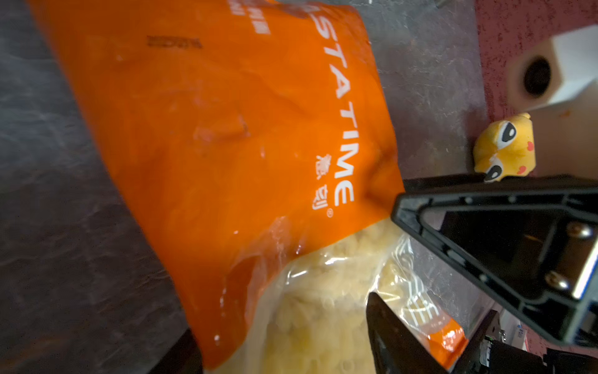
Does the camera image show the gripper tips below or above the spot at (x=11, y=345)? above
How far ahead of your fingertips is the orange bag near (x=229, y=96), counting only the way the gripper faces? 27 millimetres
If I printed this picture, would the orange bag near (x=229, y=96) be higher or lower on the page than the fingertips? higher
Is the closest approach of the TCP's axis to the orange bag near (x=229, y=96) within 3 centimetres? no
